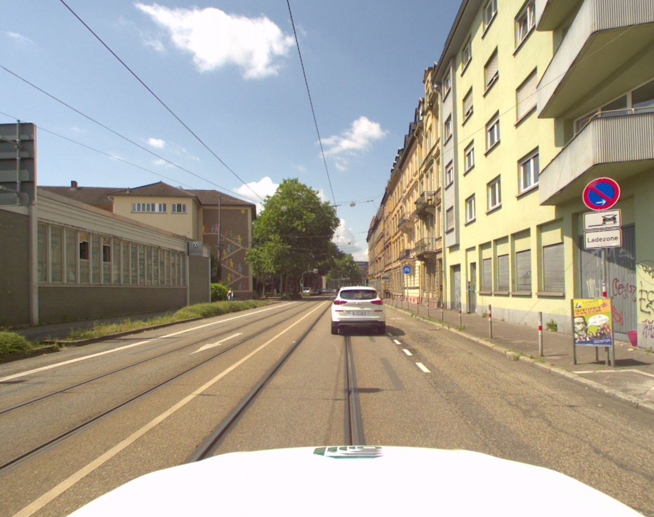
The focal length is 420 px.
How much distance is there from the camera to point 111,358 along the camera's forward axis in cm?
968

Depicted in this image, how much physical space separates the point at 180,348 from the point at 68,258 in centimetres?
1327

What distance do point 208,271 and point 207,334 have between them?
27962mm

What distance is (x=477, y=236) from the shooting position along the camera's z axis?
21073 millimetres

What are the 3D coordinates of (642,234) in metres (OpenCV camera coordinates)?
(7.12, -0.52, 9.27)

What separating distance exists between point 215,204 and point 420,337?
54.0m

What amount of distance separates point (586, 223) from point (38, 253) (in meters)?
20.4

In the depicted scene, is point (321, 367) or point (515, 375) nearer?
point (515, 375)

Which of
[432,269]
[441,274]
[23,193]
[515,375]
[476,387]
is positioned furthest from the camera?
[432,269]

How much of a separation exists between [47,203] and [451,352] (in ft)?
62.0

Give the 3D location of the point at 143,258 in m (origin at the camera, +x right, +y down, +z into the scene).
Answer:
(-12.20, 0.04, 28.57)

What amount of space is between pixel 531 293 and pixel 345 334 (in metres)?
6.81

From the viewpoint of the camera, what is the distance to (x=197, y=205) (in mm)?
62423

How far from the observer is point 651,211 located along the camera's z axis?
896 centimetres

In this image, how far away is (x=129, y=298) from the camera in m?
26.3

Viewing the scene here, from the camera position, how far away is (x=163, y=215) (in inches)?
2226

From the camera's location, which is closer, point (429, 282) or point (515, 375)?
point (515, 375)

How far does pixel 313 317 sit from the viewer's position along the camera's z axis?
2321cm

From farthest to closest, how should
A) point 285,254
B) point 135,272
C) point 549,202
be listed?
point 285,254
point 135,272
point 549,202

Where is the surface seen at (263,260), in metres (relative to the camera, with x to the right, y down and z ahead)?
(-8.51, 0.32, 57.53)

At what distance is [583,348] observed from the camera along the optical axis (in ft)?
31.0

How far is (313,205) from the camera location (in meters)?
59.4

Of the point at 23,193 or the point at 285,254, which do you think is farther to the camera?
the point at 285,254
